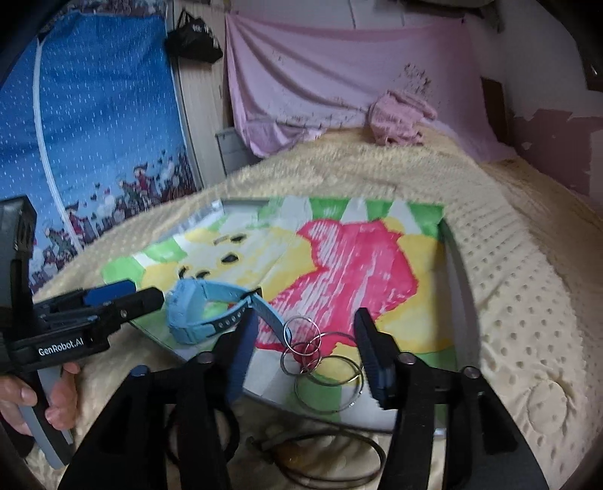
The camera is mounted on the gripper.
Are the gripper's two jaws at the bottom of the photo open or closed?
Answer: Open
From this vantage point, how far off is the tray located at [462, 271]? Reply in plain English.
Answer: The camera is 16.8 centimetres from the tray located at [462, 271].
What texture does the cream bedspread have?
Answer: Raised dots or bumps
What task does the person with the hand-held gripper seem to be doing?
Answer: Picking up or sorting small items
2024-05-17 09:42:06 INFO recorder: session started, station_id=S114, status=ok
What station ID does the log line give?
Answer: S114
